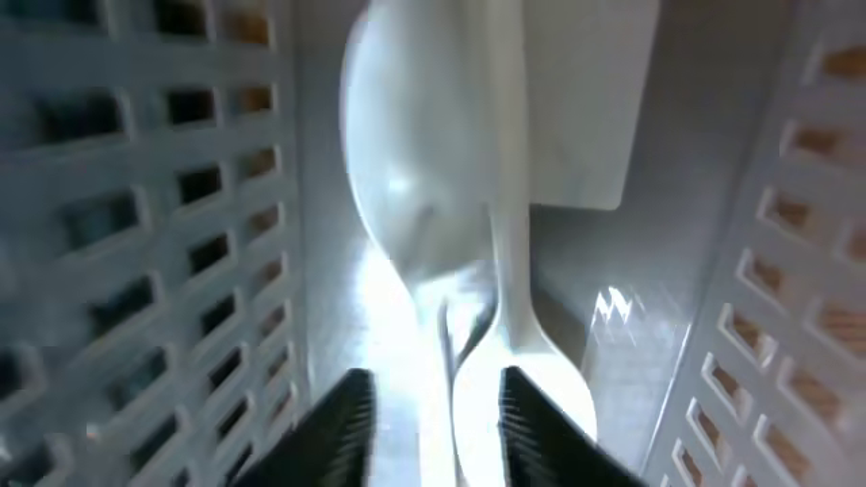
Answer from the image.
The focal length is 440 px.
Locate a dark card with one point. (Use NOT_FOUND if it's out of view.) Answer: NOT_FOUND
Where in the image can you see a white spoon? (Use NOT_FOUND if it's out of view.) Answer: (405,190)
